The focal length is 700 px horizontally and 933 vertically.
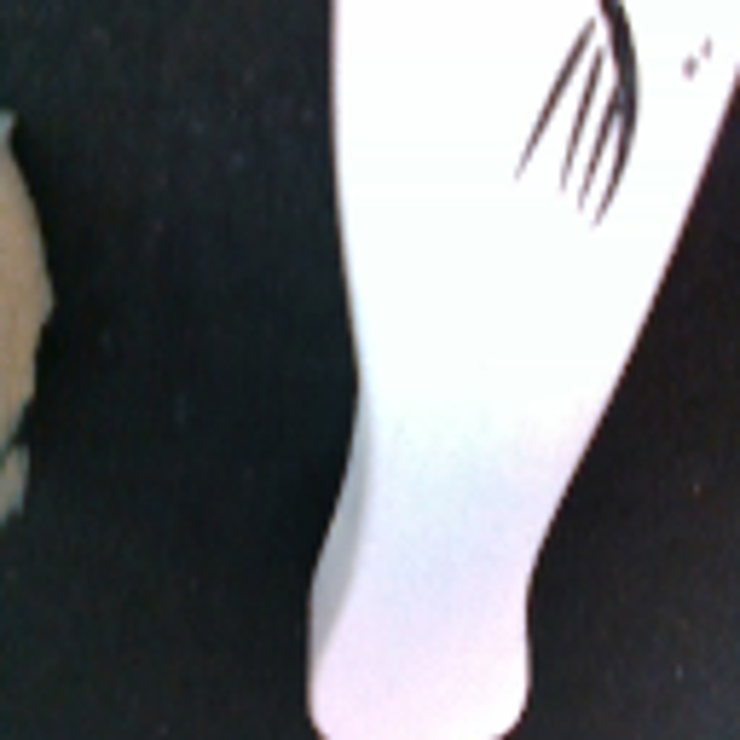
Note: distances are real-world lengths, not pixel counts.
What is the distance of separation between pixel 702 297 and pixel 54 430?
0.216 feet

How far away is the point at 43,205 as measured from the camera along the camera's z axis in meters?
0.066

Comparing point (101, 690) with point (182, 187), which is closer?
point (182, 187)

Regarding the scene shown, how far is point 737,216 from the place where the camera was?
0.062 metres

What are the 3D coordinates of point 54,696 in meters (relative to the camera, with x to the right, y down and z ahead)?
(-0.041, 0.031, 0.092)

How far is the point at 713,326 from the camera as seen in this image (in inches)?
2.59

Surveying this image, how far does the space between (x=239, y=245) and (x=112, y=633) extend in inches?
1.70

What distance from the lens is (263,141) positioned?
63 millimetres

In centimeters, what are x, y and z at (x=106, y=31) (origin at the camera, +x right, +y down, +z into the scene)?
(-2.2, -2.2, 6.0)

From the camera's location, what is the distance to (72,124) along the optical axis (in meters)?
0.063

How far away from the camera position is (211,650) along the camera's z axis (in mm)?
87

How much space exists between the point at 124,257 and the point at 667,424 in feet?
0.178

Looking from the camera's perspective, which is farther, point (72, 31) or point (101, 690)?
point (101, 690)

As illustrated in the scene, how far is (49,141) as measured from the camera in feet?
0.210

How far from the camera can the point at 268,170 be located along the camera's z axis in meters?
0.064

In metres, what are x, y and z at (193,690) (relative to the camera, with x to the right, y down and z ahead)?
(-0.022, 0.030, 0.090)

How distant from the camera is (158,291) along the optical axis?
69 millimetres

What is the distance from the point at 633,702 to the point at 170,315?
0.063 metres

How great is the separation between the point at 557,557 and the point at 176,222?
0.154ft
